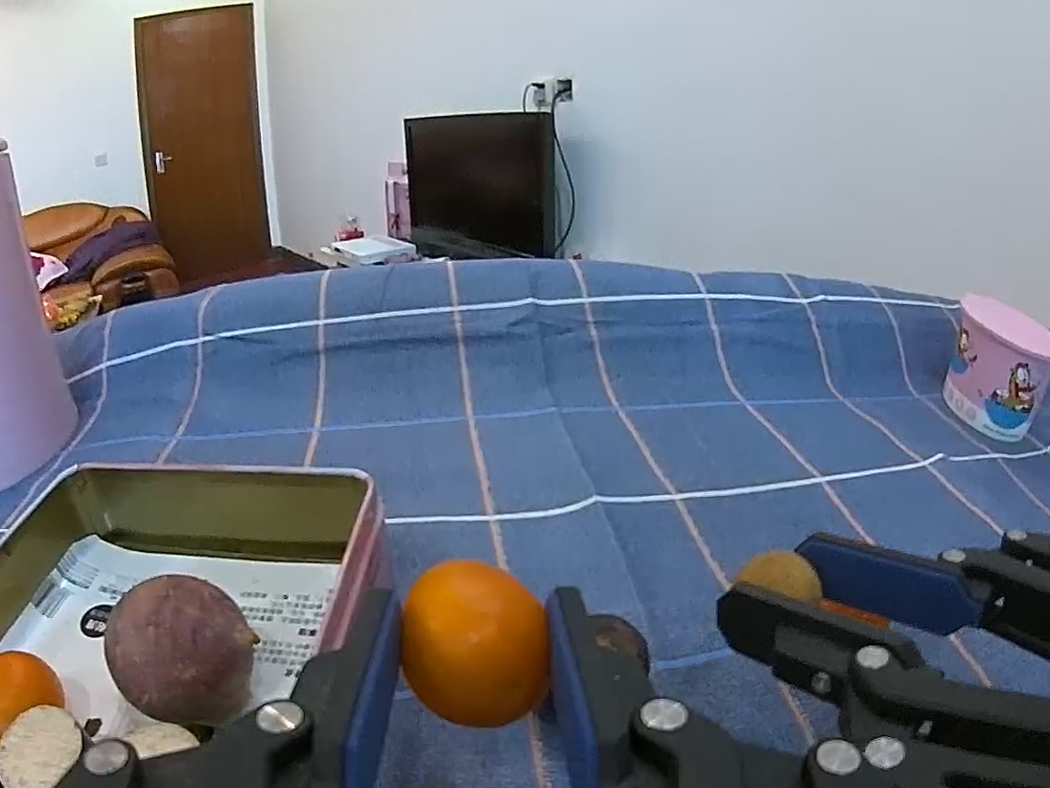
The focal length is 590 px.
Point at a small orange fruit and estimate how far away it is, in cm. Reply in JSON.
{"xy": [476, 630], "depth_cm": 11.1}
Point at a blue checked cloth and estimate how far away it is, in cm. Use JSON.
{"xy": [614, 430], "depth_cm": 32.2}
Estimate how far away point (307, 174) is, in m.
3.277
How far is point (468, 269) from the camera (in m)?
0.395
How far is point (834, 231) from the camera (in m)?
0.990
